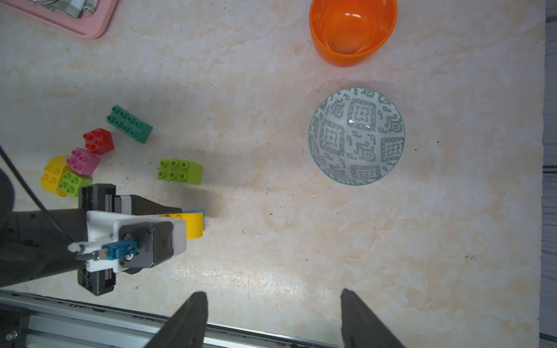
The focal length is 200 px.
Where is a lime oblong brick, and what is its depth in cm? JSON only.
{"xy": [180, 171], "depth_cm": 29.1}
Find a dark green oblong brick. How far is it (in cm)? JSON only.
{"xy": [129, 123], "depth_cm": 31.6}
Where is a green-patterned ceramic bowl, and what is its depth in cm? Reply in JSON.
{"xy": [355, 135], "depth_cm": 27.7}
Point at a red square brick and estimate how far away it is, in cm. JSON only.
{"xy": [99, 141], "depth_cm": 31.7}
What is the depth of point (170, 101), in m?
0.33
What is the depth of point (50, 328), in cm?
33.0
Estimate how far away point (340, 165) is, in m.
0.28
